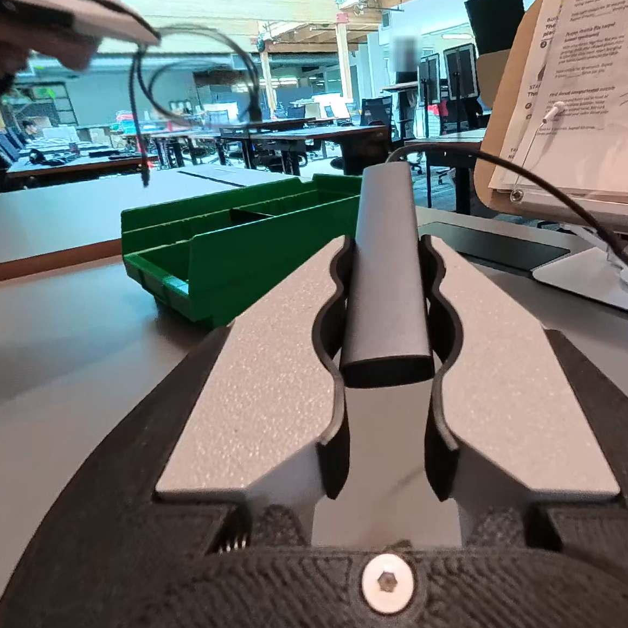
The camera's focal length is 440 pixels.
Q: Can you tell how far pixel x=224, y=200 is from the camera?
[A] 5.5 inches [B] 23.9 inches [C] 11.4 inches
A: B
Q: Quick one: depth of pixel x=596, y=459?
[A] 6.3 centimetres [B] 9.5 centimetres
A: A
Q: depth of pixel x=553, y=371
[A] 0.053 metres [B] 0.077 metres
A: B
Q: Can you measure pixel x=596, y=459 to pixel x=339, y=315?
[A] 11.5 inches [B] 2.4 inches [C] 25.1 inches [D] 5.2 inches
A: B
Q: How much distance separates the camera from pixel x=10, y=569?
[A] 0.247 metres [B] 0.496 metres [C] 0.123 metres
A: A
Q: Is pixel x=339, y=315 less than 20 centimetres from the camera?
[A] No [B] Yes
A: B
